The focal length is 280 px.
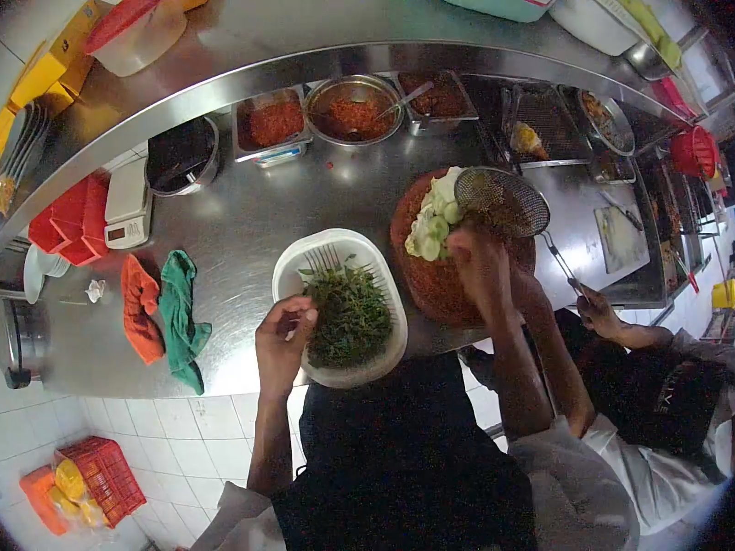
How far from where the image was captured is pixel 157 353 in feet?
1.624

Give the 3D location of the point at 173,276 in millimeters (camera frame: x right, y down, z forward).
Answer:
(-418, 4, 507)

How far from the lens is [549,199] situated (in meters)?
0.717

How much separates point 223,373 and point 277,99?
59.8 centimetres

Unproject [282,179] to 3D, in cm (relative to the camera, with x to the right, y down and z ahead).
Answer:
(-18.4, -20.8, 56.9)

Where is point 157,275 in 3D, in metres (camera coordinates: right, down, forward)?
(-0.471, 0.003, 0.507)

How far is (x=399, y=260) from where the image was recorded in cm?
51.8

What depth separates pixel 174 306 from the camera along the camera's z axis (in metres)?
0.492

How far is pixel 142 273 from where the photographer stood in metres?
0.486

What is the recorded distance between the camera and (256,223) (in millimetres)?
572

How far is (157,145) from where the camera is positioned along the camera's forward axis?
447mm

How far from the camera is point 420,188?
558 millimetres

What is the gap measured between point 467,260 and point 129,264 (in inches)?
28.02

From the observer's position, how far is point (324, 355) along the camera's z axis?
1.555 feet

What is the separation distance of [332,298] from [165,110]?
0.641 metres

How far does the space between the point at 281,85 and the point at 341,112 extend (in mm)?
152
